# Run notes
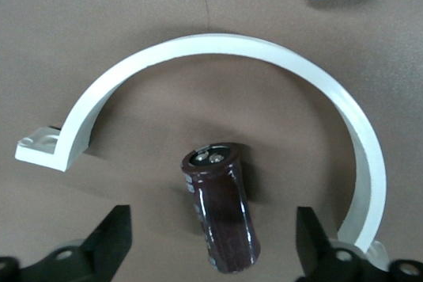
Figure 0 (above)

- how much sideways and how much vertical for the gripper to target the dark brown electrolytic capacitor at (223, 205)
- 6 millimeters right, 18 millimeters up
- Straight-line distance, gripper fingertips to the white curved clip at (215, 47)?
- 96 millimeters
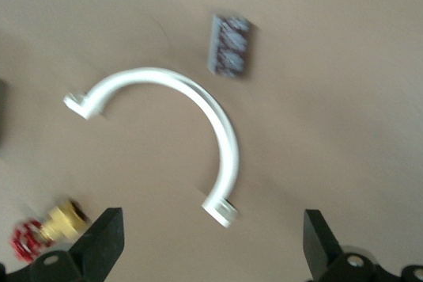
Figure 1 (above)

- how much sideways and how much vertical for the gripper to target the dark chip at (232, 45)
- 10 millimeters right, 106 millimeters up
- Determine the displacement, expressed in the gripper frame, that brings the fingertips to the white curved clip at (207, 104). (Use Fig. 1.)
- 12 millimeters left, 57 millimeters up, 110 millimeters forward
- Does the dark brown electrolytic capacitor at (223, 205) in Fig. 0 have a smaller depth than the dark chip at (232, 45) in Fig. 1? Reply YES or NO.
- YES
